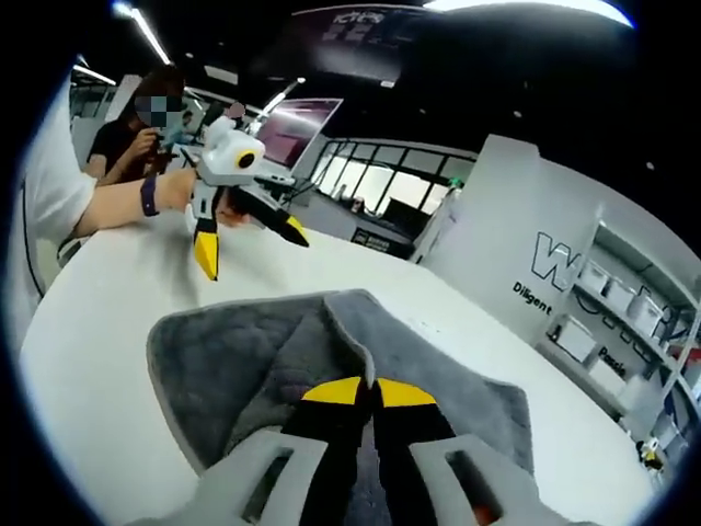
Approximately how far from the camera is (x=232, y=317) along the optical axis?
0.664 feet

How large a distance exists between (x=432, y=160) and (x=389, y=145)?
136.4cm

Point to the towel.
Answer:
[219,373]

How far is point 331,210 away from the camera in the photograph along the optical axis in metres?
2.588

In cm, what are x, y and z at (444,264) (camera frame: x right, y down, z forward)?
(97.7, -11.2, 273.5)

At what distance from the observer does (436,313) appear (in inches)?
21.64

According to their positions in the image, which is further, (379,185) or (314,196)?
(379,185)

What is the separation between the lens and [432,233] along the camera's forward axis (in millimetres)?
2549

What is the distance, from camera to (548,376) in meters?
0.491

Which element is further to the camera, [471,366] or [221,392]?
[471,366]

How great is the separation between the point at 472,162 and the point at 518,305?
2.460 metres

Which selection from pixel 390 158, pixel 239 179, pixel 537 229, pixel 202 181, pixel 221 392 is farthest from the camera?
pixel 390 158

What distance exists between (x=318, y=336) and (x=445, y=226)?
261.7 centimetres

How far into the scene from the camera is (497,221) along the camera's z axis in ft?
7.663

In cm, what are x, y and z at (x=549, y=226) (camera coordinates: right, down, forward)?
(204.4, -52.6, 191.7)

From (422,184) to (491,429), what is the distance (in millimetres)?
4247

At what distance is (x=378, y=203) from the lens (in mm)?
4651

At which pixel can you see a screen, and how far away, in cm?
(296,121), 52.4 cm

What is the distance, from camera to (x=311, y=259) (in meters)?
0.490
